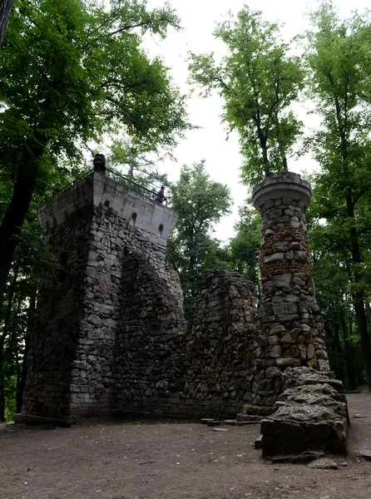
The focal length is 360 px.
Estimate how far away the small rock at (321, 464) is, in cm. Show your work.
Opposite edges: (308, 464), (338, 465)
Real span ≈ 30.9 cm
Apparent span = √((338 − 308)² + (465 − 464)²) = 30 px
Distance from the camera = focal length × real span / apparent span = 360 × 30.9 / 30 = 370.8 cm
